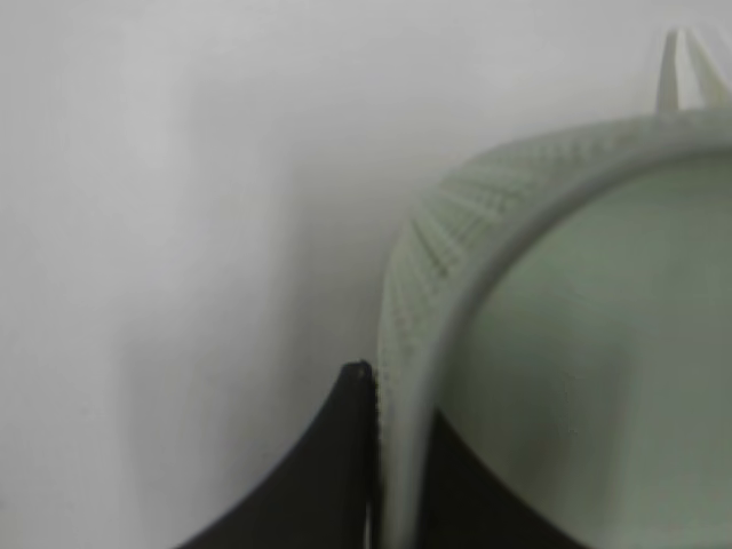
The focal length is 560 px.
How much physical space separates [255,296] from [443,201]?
0.06 metres

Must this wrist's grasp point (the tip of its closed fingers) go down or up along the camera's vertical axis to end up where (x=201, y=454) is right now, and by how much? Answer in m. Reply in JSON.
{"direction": "down", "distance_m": 0.030}

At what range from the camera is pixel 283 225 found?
168 millimetres

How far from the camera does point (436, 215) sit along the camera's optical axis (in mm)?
170

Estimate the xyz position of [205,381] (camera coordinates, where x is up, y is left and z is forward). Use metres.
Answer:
(-0.038, 0.051, 0.175)

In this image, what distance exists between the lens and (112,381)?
171 mm

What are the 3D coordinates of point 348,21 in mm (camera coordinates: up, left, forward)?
(67, 6, 159)

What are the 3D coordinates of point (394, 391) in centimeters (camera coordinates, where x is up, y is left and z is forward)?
(-2.4, -0.5, 10.3)

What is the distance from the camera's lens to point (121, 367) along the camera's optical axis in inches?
6.73

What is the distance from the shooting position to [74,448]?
0.571ft

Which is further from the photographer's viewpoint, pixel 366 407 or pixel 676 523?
pixel 676 523

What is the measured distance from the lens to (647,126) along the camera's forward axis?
17.2 centimetres

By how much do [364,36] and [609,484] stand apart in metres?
0.15

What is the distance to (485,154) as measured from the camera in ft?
0.56

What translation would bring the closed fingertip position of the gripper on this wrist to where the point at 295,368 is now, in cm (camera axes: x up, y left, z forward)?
(-0.2, 2.5, 5.7)

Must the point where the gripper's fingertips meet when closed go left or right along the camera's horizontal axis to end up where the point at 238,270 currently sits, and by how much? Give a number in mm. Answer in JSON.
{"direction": "left", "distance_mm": 42}

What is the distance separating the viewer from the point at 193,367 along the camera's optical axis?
0.17 metres

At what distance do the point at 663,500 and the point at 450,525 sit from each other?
0.476 ft

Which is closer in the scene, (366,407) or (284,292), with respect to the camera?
(366,407)

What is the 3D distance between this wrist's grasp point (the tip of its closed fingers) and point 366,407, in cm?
2.4

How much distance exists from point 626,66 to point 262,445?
16.2cm

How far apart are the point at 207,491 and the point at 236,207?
0.09 meters

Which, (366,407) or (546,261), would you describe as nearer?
(366,407)

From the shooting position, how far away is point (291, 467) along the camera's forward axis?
3.13 inches

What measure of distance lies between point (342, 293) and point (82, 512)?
107mm
